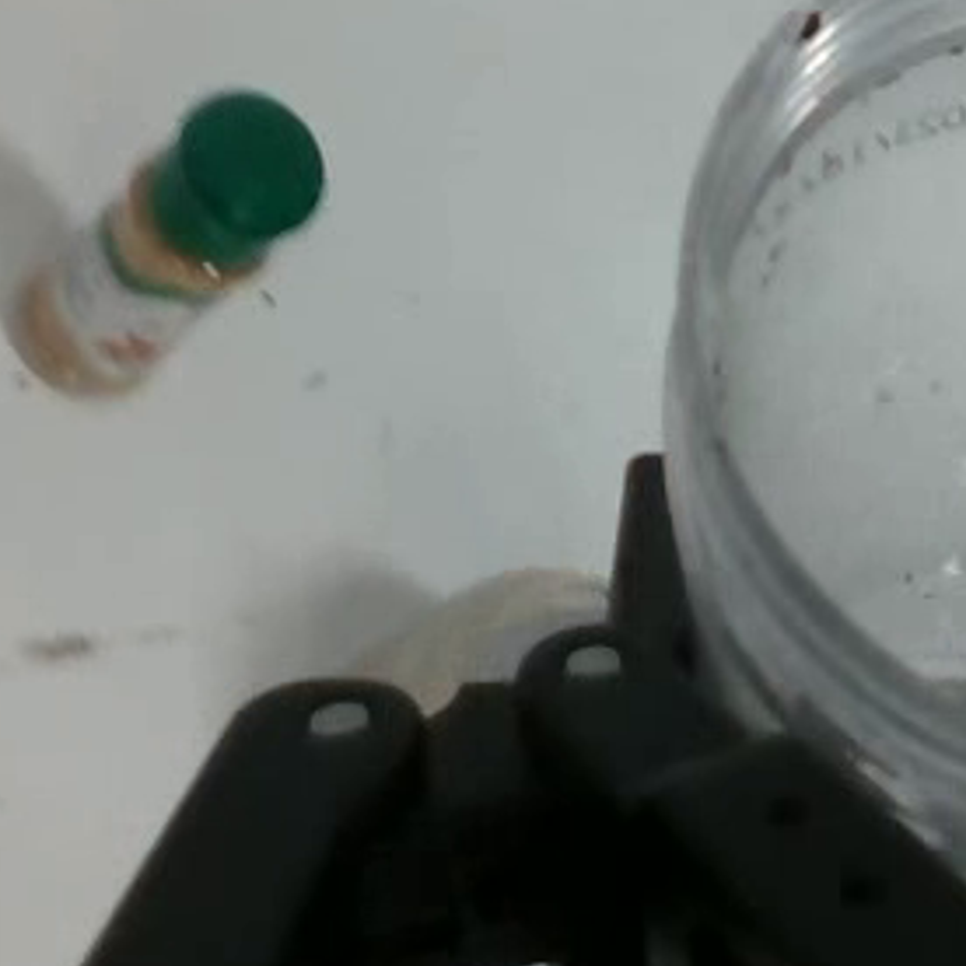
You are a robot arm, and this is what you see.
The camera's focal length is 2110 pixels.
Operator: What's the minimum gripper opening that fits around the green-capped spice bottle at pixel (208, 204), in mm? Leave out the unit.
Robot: 31
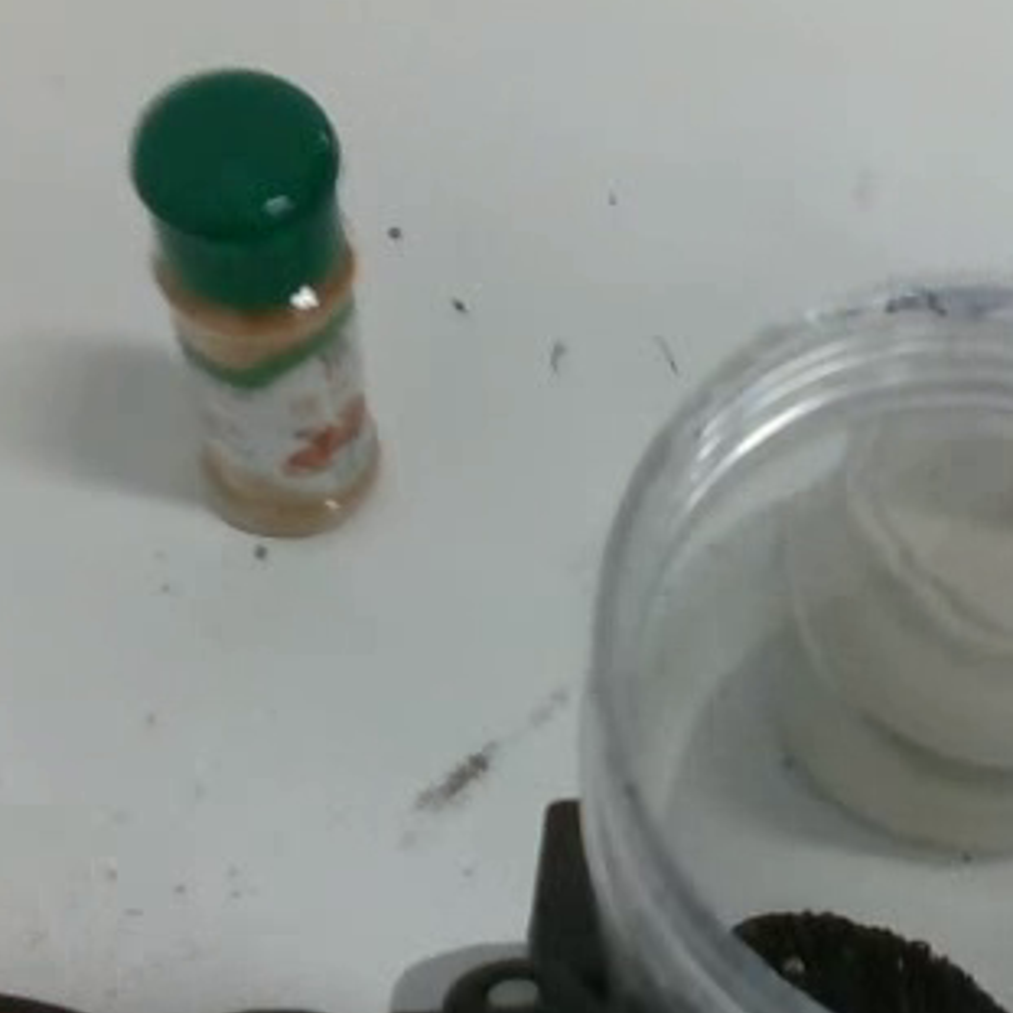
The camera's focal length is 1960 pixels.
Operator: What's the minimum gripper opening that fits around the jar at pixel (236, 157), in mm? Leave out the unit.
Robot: 33
